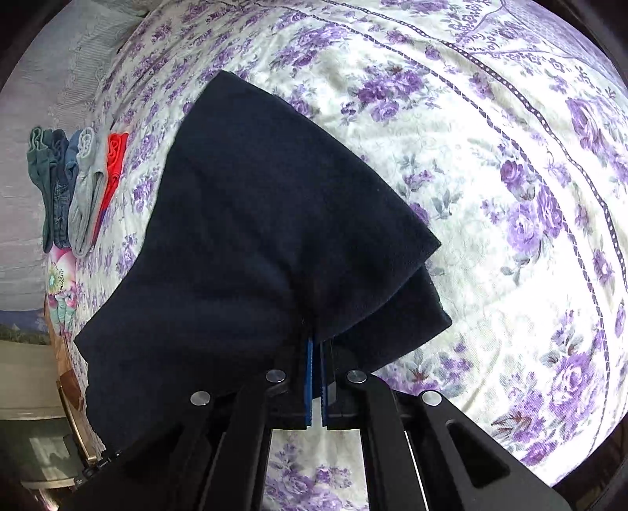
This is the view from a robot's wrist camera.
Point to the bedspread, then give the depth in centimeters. (491, 197), 10 centimetres
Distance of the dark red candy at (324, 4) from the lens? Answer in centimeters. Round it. I can't answer that: there isn't a dark red candy in the photo.
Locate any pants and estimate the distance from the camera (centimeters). (255, 236), 15 centimetres
